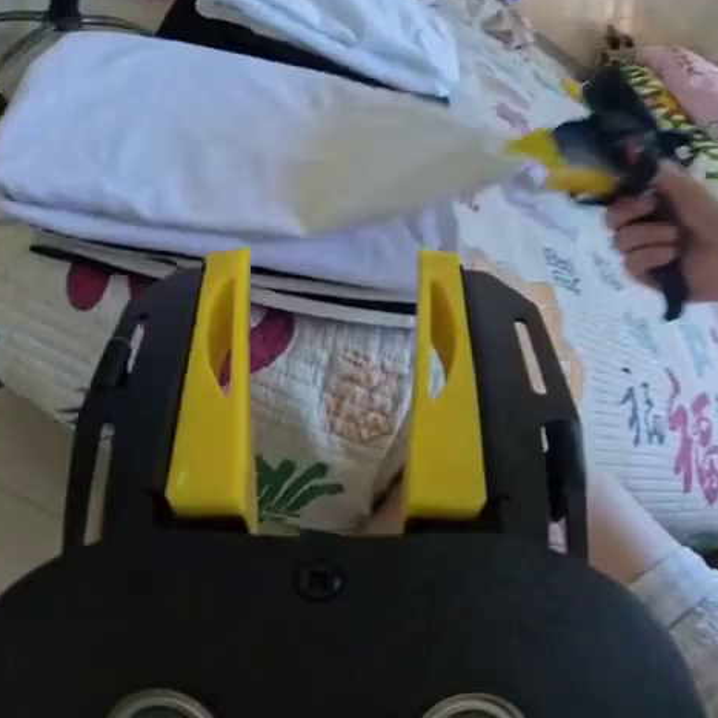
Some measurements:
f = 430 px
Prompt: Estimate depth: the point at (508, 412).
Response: 8.2 cm

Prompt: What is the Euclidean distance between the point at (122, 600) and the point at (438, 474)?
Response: 5.2 cm

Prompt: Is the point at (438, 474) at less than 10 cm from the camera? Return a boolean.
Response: true

